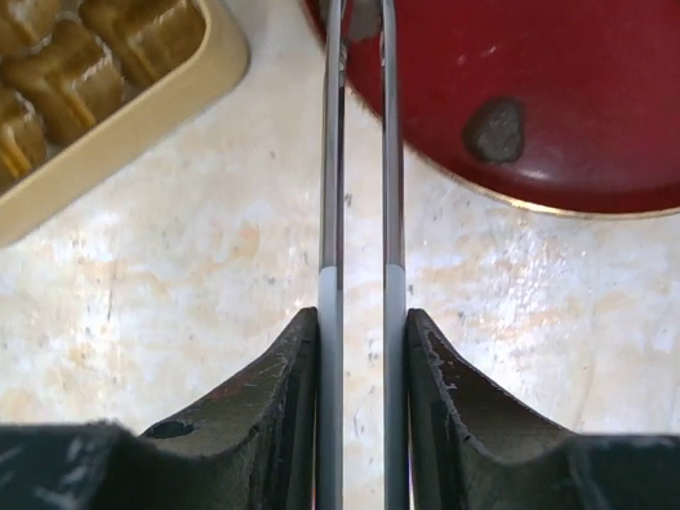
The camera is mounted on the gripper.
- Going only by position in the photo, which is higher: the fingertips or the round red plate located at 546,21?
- The round red plate located at 546,21 is higher in the photo.
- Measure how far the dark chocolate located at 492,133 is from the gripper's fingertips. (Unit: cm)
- 14.3 centimeters, roughly.
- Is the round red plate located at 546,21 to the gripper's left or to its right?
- Right for the round red plate located at 546,21.
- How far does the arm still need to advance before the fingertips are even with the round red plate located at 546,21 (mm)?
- 174 millimeters or so.
